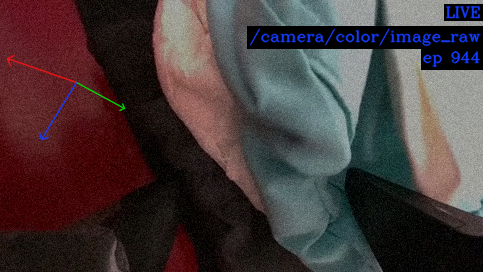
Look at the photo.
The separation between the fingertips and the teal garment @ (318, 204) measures 2.8 cm.
